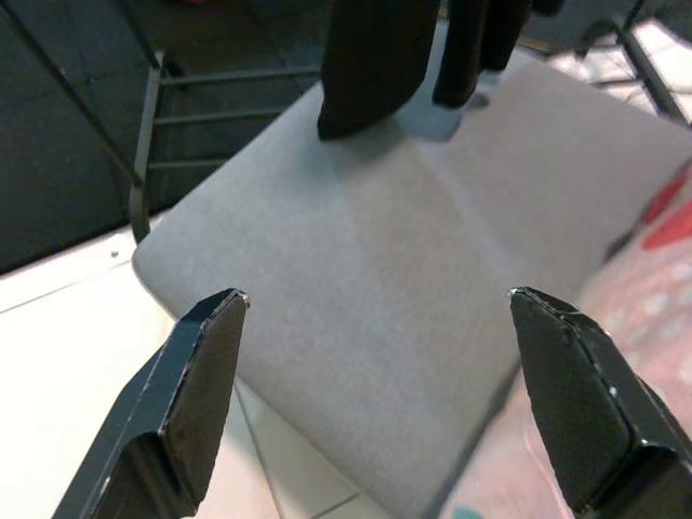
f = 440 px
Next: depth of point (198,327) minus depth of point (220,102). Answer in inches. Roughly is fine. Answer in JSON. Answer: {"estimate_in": -35}
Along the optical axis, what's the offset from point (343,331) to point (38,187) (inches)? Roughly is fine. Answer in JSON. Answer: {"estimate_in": 21}
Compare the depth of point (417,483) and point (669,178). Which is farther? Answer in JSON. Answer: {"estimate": "point (669,178)"}
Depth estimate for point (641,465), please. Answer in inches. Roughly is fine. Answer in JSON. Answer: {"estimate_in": 3}
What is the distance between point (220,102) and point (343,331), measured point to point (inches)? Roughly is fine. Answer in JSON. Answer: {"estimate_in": 30}
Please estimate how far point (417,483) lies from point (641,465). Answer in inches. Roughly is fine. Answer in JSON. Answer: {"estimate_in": 12}
